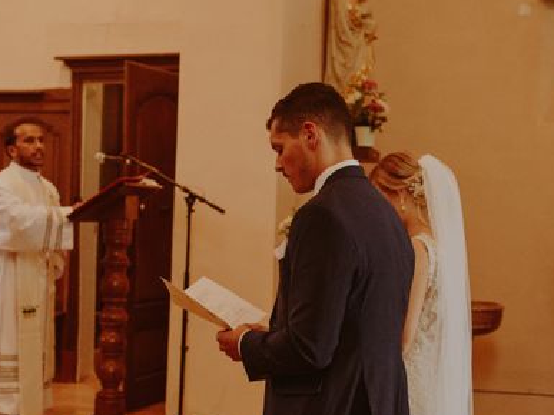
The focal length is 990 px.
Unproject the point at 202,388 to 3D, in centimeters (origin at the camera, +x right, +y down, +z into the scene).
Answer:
(-42, 102, 553)

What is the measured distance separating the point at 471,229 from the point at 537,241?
47cm

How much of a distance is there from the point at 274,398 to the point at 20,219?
3.21 meters

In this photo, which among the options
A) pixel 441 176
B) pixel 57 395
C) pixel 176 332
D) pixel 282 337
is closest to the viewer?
pixel 282 337

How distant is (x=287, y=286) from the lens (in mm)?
2282

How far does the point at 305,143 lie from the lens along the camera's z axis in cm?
236

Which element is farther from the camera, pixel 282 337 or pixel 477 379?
pixel 477 379

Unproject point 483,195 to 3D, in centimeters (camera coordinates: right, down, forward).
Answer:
(148, -9, 704)

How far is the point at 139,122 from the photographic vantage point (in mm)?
6022

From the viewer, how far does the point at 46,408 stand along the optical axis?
18.4ft

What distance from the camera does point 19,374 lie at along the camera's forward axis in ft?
17.2

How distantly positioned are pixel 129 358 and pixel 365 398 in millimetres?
3857

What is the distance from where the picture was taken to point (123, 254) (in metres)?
5.09

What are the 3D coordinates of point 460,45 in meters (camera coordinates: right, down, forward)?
(1.32, -1.17, 7.12)

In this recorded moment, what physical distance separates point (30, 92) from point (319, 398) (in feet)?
18.7

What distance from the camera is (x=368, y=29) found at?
639 cm

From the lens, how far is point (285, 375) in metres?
2.26

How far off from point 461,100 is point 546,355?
192 cm

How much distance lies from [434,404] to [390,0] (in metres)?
4.49

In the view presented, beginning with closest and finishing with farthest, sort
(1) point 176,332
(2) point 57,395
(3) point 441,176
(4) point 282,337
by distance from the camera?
1. (4) point 282,337
2. (3) point 441,176
3. (1) point 176,332
4. (2) point 57,395

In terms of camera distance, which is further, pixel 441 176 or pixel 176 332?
pixel 176 332

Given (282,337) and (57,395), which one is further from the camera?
(57,395)

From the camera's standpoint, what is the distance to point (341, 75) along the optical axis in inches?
248
